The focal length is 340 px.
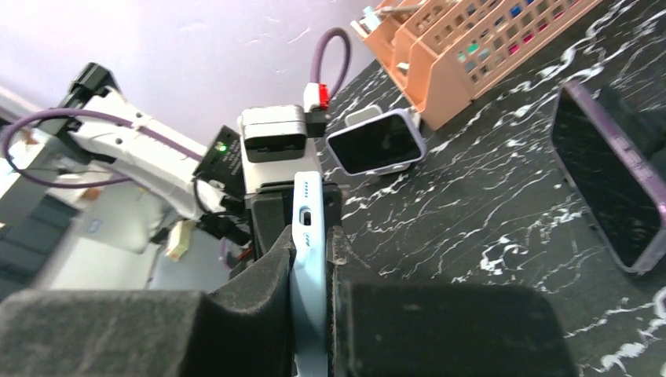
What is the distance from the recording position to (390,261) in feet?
1.411

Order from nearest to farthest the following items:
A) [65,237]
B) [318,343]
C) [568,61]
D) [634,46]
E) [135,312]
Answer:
[135,312] → [318,343] → [634,46] → [568,61] → [65,237]

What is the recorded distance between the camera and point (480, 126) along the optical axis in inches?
17.56

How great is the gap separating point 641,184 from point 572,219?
0.106m

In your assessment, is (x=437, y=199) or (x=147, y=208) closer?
(x=437, y=199)

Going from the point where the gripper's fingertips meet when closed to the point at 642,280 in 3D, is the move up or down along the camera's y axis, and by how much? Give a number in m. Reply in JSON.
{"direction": "down", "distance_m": 0.049}

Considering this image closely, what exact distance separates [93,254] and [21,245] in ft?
1.582

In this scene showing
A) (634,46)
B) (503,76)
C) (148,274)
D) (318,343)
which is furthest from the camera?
(148,274)

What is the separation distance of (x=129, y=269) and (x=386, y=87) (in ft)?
6.091

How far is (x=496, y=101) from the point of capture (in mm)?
449

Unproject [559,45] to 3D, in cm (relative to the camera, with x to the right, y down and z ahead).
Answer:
(28.6, -18.6, 42.6)

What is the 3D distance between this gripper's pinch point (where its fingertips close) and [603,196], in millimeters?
236

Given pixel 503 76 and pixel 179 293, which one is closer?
pixel 179 293

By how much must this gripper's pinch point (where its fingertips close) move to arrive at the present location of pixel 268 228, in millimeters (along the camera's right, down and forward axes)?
(-37, 8, 85)

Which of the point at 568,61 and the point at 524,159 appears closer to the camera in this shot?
the point at 524,159

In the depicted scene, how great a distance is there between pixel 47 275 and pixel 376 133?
2446mm

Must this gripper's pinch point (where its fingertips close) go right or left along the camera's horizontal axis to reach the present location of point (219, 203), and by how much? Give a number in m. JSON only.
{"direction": "left", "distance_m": 0.115}

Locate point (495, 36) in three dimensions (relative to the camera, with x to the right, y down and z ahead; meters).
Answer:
(0.206, -0.198, 0.429)

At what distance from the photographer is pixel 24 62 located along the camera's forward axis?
0.723 meters

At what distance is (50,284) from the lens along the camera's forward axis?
2.008 metres

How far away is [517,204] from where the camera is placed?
1.161 feet

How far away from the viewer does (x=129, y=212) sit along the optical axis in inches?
43.00

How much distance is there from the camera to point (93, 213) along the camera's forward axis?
1004 mm

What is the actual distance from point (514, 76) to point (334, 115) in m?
0.391

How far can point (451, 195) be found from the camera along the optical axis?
0.419 m

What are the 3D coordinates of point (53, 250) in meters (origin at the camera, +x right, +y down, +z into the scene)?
(-1.797, 0.373, 2.161)

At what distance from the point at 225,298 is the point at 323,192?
0.175 m
